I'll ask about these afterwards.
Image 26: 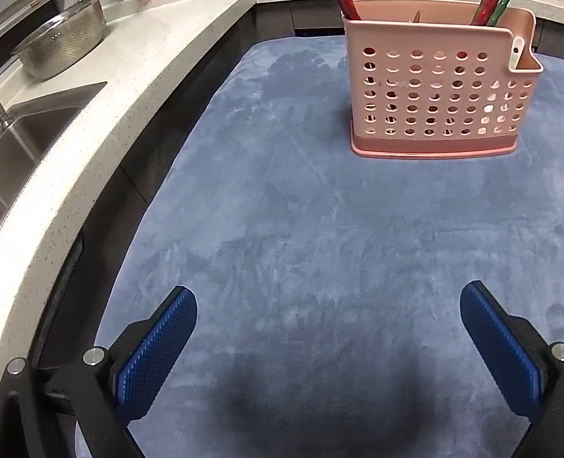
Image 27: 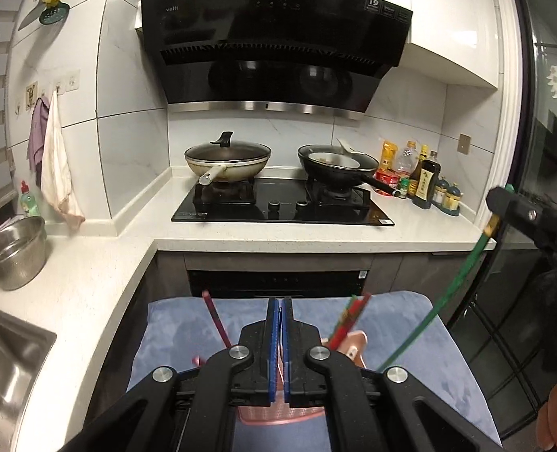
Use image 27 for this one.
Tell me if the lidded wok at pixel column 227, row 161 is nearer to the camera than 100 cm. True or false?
true
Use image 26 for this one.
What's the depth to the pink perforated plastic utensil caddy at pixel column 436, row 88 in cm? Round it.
Approximately 23 cm.
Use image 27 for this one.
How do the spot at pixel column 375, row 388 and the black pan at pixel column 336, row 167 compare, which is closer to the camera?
The spot at pixel column 375, row 388 is closer to the camera.
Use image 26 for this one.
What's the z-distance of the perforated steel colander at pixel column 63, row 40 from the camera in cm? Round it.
The camera is 49 cm from the perforated steel colander at pixel column 63, row 40.
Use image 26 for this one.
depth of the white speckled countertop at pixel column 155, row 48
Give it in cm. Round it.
The depth is 46 cm.
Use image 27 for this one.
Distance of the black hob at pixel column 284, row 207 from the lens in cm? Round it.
About 87 cm.
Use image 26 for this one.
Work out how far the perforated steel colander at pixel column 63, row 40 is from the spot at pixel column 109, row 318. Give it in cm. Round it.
60 cm or so.
